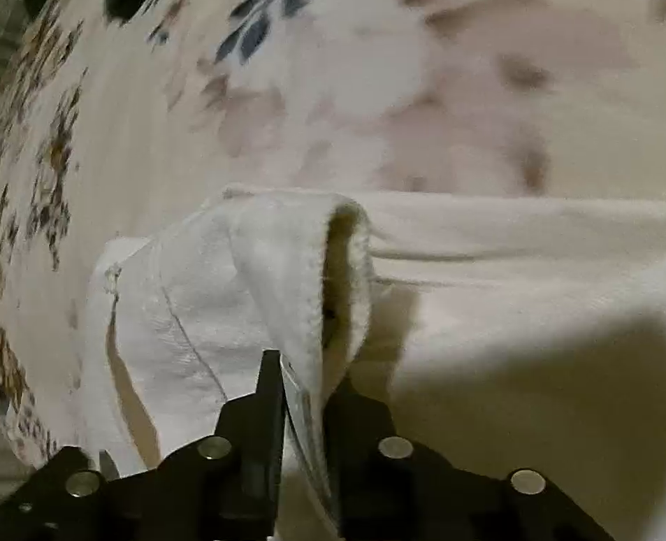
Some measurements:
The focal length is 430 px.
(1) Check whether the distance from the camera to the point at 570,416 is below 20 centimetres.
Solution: yes
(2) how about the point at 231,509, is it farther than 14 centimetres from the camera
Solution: no
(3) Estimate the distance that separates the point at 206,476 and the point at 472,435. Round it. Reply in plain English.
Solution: 8 centimetres or so.
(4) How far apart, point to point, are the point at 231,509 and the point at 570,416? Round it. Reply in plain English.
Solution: Approximately 10 centimetres.
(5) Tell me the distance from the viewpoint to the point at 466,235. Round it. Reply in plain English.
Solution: I'd estimate 13 centimetres.
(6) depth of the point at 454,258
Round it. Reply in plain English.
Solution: The depth is 13 centimetres.
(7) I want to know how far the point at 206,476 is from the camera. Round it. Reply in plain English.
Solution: Approximately 8 centimetres.
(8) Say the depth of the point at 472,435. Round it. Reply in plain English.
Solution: It's about 12 centimetres away.
